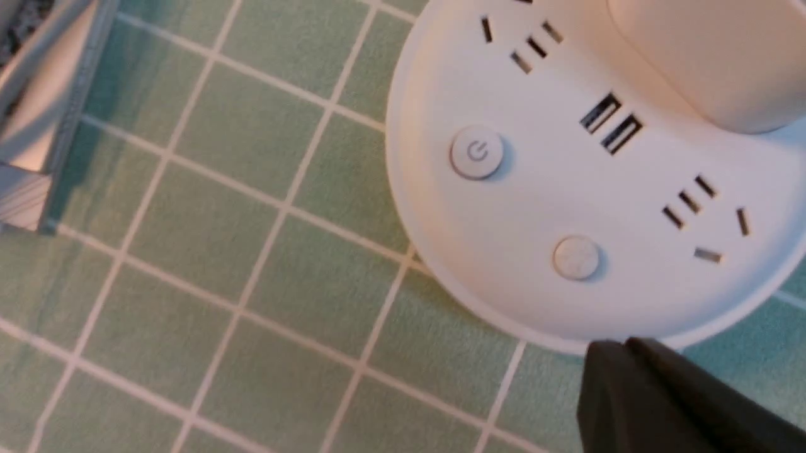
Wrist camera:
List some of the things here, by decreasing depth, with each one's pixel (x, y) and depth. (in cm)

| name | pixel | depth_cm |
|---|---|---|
| grey metal object | [26, 195] | 20.4 |
| white round power strip | [555, 184] | 16.7 |
| white plastic adapter | [741, 63] | 13.2 |

